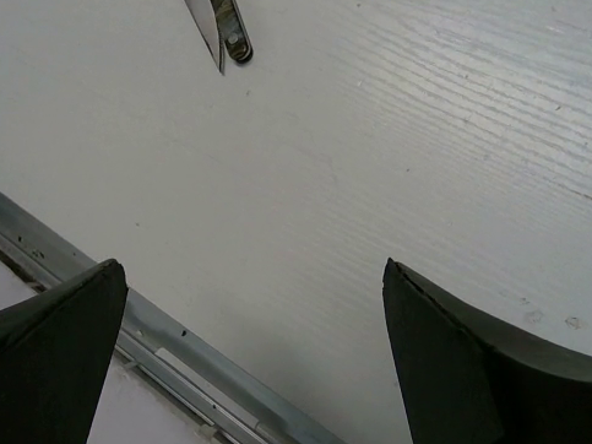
**Camera-to-spot at column 535, row 242 range in cm?**
21.2 cm

**Please verify whether the lens is less than 20 cm from the spot at column 136, row 256. Answer yes or no.**
no

**Can you tell how far the spot at column 400, row 347 is from the camera in cm?**
13.2 cm

**Which of these two is further from the camera: the spot at column 65, row 74, the spot at column 231, row 335?**
the spot at column 65, row 74

**How long would a straight line from the spot at column 65, row 74 to the spot at column 400, row 347 be in cm?**
28.2 cm

**How far away from the viewer does the spot at column 166, row 204 sit in cm?**
27.7 cm

**Estimate how far from the lens the spot at column 180, row 187 is. [cm]**
27.4 cm

